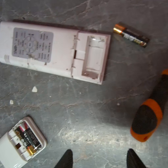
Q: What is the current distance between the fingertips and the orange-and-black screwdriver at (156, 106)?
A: 7.5 centimeters.
